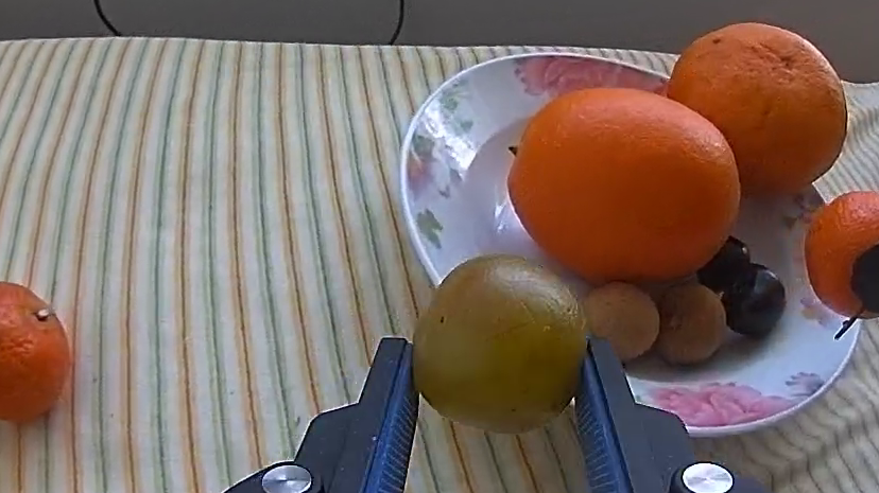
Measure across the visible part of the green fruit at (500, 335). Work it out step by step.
Physical span ≈ 2.9 cm
Endpoints: (482, 427), (516, 257)
Span in the image = sqrt((516 - 482)^2 + (427 - 257)^2) = 173 px
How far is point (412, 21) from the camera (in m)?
0.510
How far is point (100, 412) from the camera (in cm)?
15.0
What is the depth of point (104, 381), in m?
0.157
